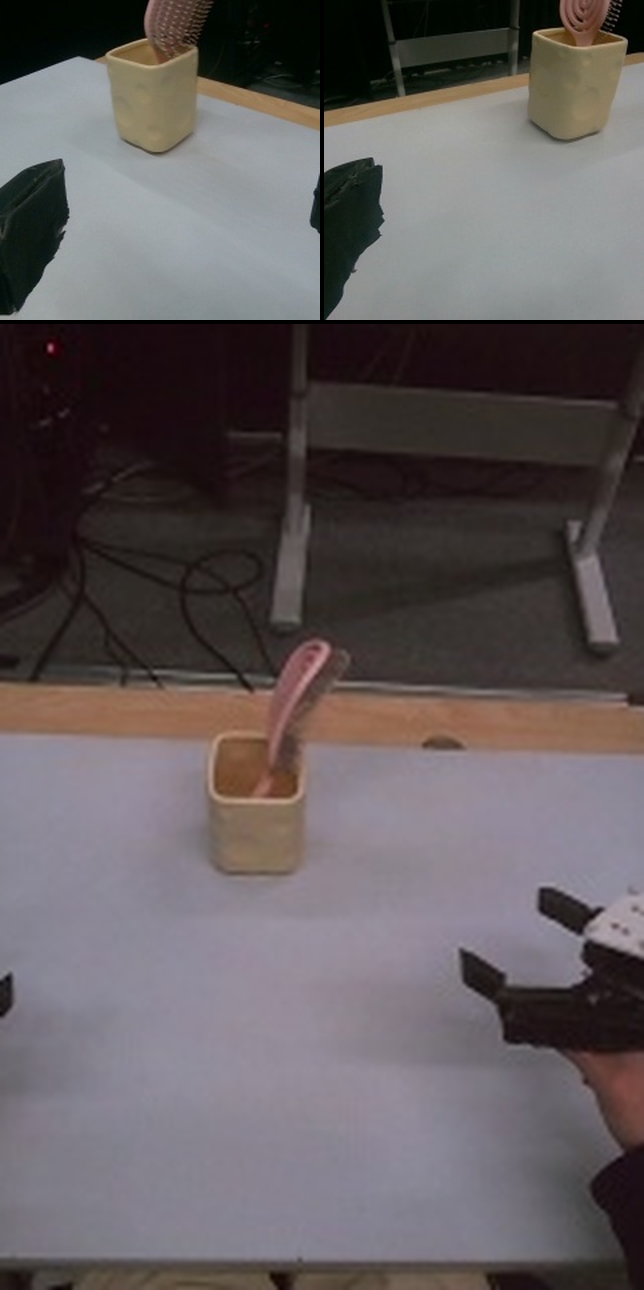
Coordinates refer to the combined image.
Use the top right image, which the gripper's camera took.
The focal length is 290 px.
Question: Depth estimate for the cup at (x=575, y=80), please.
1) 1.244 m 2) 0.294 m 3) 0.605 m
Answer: 2

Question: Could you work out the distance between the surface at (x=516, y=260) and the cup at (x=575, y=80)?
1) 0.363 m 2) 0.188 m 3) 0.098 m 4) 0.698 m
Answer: 2

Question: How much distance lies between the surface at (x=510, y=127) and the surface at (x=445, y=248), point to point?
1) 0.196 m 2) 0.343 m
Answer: 1

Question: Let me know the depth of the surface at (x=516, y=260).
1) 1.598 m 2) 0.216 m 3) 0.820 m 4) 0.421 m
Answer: 2

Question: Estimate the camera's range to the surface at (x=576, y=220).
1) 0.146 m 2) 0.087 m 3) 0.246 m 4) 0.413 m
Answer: 3

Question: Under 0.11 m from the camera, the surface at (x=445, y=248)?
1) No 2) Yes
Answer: 1

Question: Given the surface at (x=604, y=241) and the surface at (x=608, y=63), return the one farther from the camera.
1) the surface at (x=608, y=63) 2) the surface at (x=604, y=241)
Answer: 1

